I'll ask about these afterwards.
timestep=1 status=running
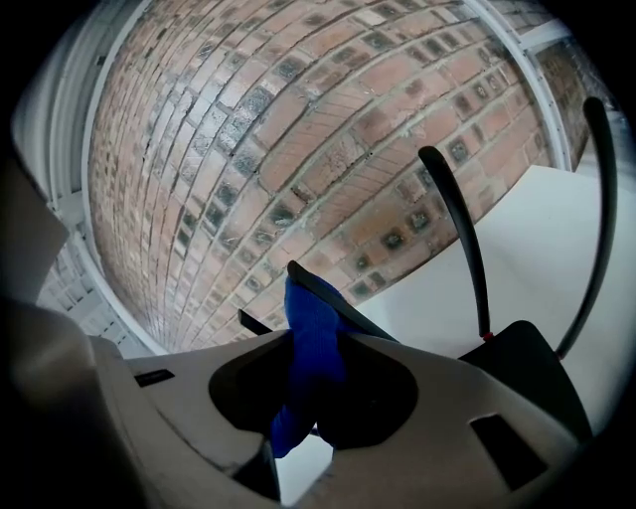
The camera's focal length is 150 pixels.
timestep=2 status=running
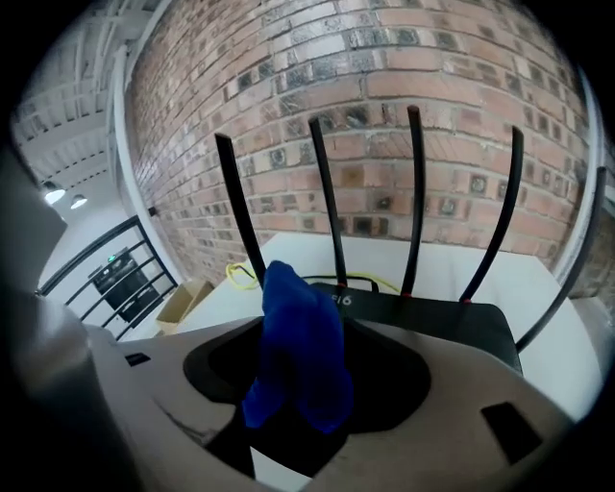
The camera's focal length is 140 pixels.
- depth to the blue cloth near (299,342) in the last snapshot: 0.067 metres
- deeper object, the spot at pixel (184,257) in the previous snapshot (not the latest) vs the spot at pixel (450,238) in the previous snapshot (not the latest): the spot at pixel (184,257) in the previous snapshot (not the latest)
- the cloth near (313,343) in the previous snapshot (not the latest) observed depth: 0.081 metres
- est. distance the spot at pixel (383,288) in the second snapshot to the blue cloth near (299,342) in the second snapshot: 0.188 metres
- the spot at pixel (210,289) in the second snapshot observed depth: 1.078 metres
